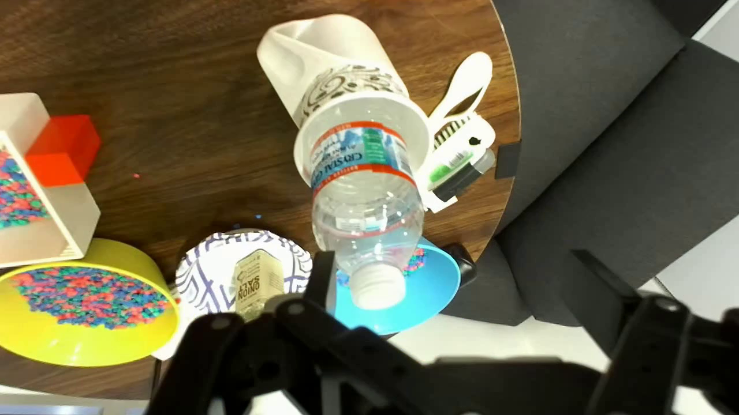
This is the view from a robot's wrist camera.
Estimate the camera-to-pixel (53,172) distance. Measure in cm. 32.8 centimeters.
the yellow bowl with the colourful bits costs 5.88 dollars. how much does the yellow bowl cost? 5.88 dollars
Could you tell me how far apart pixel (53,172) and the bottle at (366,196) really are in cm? 26.7 centimeters.
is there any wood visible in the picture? yes, there's a brown wooden surface.
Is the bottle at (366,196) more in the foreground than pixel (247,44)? Yes.
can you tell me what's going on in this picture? a clear plastic bottle is held over a white patterned cup on a wooden table, with bowls of small colourful bits and other items around.
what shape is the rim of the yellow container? round
